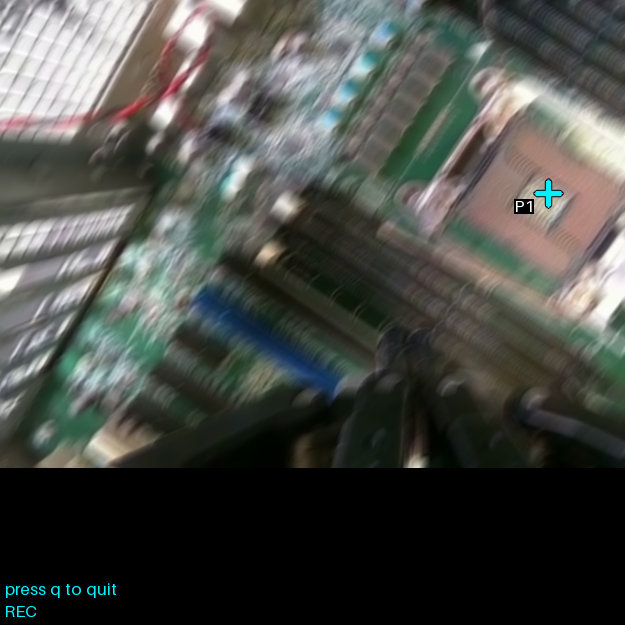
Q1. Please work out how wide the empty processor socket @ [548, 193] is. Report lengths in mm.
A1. 58

